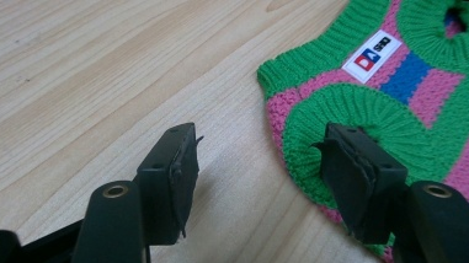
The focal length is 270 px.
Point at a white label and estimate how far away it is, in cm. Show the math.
Pixel: (374, 52)
Edges: (362, 46), (382, 65)
Size in the image = sqrt((382 - 362)^2 + (65 - 46)^2) = 28 px
True size ≈ 1.5 cm
Depth = focal length * true size / size in the image = 270 * 1.5 / 28 = 14.5 cm
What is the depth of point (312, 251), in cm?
10.4
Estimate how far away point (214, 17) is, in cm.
15.9
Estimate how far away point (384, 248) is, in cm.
10.1
